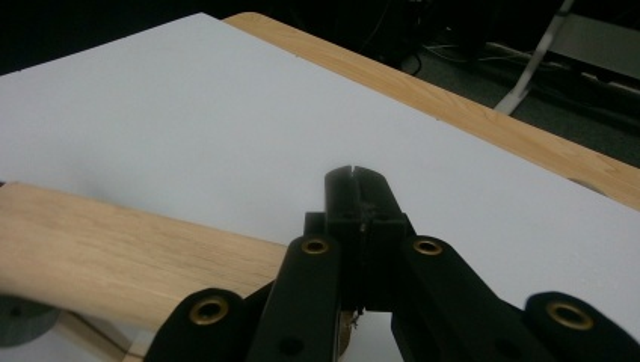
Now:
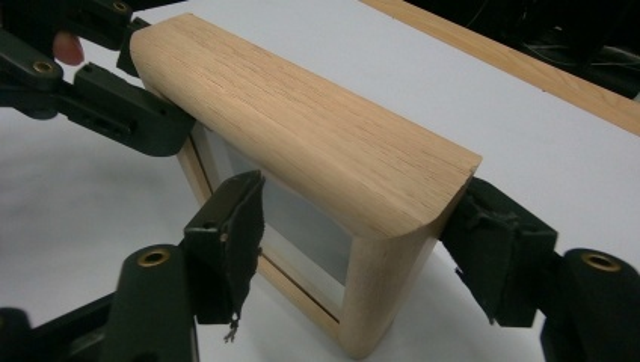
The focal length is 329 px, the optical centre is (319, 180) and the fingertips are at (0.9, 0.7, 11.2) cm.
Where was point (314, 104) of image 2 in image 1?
[207, 264]
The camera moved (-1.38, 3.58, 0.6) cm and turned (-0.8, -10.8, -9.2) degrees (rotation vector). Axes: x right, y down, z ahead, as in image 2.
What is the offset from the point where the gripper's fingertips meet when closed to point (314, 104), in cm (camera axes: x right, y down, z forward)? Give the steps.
Match in image 1: (207, 264)
Lens distortion: small
With the camera's turn undone = (207, 264) rotated by (0.8, 10.8, 9.2) degrees = (262, 242)
Parallax in y = 242 − 104 = 138 px
Pixels from centre = 242 − 180 = 62 px
Depth = (focal length × move down − pixels from centre × move ahead) / parallax = (329 × 3.58 − 62 × 0.6) / 138 = (1177.82 − 37.2) / 138 = 1140.62 / 138 = 8.3 cm
Right of the camera = (x − centre x) × depth / focal length = (314 − 319) × 8.3 / 329 = -0.1 cm
Down from the camera = (y − centre y) × depth / focal length = (104 − 180) × 8.3 / 329 = -1.9 cm
From the fingertips = (right, down, depth) − fingertips = (-0.1, -1.9, 8.3) − (0.9, 0.7, 11.2) = (-1.0, -2.6, -2.9) cm
Between the fingers? no
